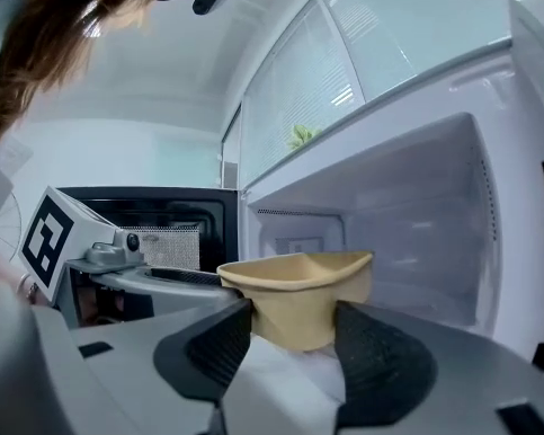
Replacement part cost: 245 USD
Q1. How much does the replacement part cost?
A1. 245 USD

Q2. Checking: how far is the spot at column 211, row 168 from my camera right now? I need it in mm.
A2. 2130 millimetres

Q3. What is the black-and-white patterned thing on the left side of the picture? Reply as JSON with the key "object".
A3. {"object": "fiducial marker"}

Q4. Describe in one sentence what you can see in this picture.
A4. A gripper with black fingertips holds a pale yellow container in front of an open white microwave, with glass panels and a bit of greenery behind it.

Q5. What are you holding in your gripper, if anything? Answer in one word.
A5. Container

